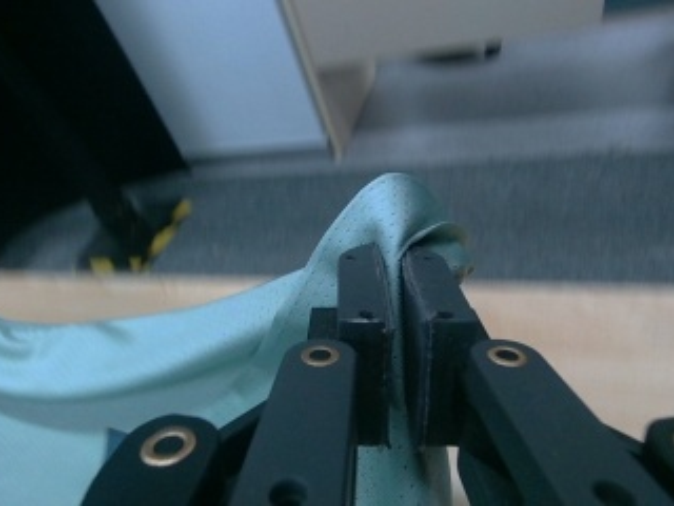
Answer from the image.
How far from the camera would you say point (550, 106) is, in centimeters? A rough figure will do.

Approx. 144 centimeters

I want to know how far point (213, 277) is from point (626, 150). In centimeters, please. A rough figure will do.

Approx. 120 centimeters

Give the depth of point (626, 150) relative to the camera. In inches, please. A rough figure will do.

Approx. 48 inches

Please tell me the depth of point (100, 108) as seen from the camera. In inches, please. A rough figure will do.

Approx. 56 inches

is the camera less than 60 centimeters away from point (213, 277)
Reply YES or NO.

NO

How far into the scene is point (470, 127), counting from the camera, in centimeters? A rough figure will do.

Approx. 149 centimeters

